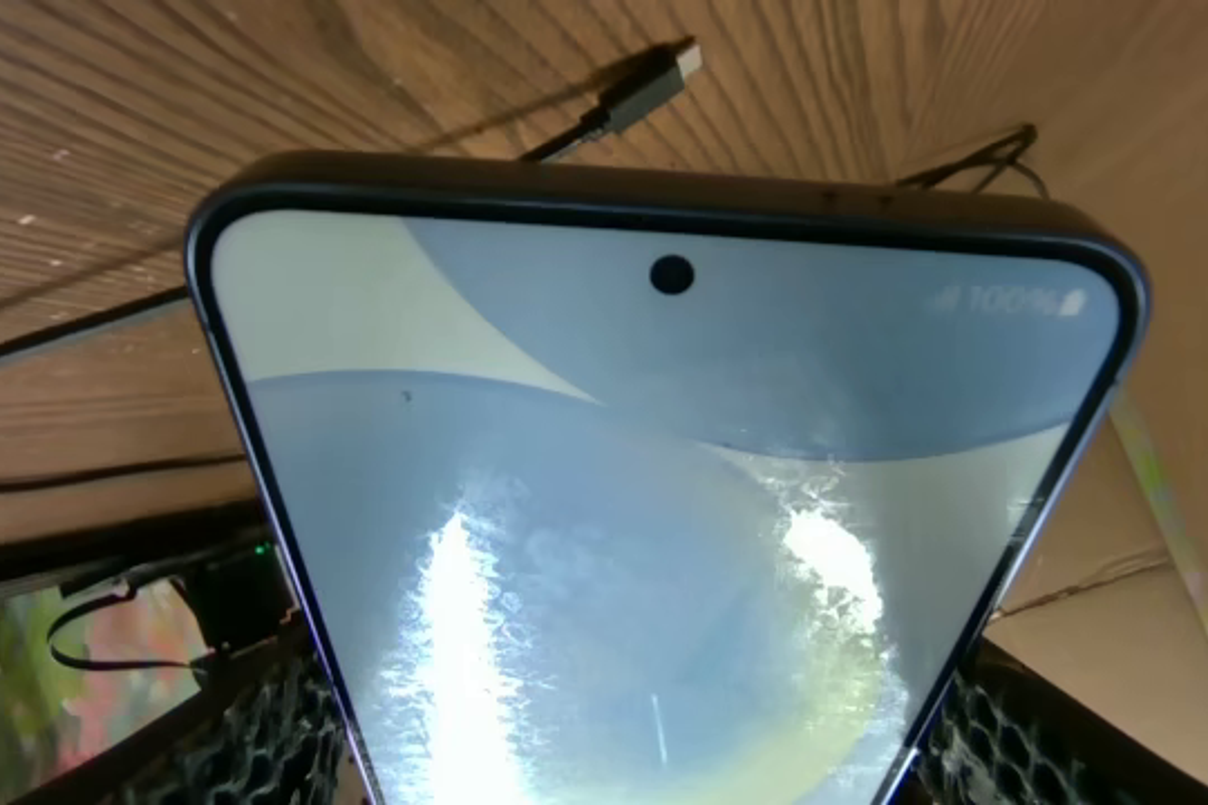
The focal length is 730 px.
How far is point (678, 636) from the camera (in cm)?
8.1
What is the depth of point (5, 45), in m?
0.10
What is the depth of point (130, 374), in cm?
22.9
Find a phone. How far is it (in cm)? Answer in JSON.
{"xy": [672, 414], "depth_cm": 6.5}
